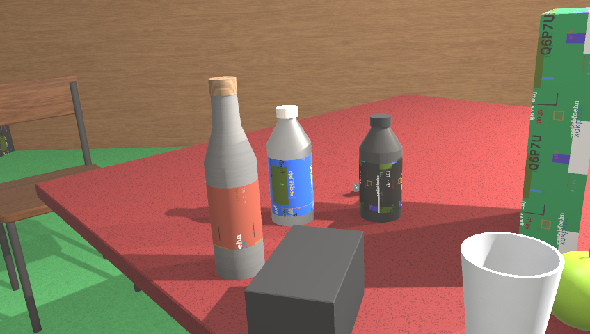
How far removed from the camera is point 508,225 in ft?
2.18

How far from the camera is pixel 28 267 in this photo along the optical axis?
87.00 inches

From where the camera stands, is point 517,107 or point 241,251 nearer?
point 241,251

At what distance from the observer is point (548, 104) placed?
1.573 feet

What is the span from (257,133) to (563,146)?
33.21 inches

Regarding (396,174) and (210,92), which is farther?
(396,174)

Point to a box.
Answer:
(309,284)

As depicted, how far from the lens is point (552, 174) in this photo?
49.7cm

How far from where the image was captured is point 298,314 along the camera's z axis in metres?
0.39

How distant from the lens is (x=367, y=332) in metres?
0.46

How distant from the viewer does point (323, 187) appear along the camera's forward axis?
843mm

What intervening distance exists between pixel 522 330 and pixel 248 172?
304mm

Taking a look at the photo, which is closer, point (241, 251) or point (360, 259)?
point (360, 259)

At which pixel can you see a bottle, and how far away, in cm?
[380, 172], 67.1 cm

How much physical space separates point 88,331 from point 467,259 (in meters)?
1.69

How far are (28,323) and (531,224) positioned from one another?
185.5 cm

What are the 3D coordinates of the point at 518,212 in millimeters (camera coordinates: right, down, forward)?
(326, 66, 702)

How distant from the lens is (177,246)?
655 millimetres

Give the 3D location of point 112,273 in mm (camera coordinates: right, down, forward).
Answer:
(-803, 467, 2121)
